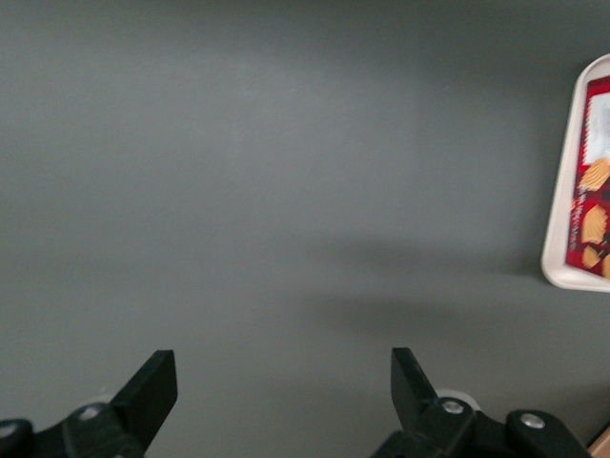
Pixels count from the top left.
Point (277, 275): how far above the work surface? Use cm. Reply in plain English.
Relative to the work surface, the height of point (277, 275) is 0.0 centimeters.
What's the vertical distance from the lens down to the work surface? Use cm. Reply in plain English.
The lens's height over the work surface is 46.2 centimeters.
